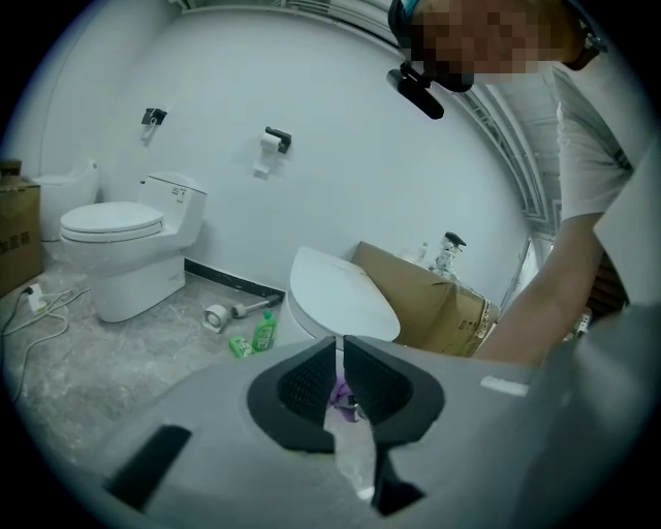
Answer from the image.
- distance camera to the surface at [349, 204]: 109.8 cm
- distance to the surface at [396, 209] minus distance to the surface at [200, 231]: 27.4 cm
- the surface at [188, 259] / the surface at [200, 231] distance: 24.9 cm
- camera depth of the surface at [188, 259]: 93.4 cm
